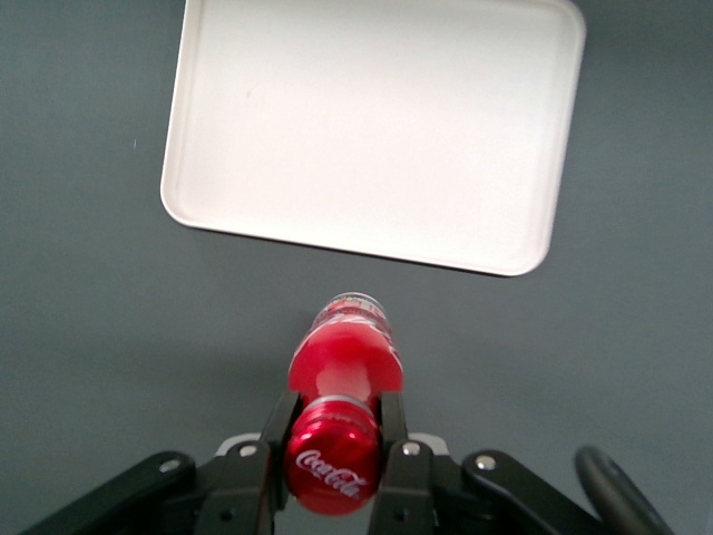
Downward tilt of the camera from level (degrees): 87
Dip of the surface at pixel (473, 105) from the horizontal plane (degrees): 0
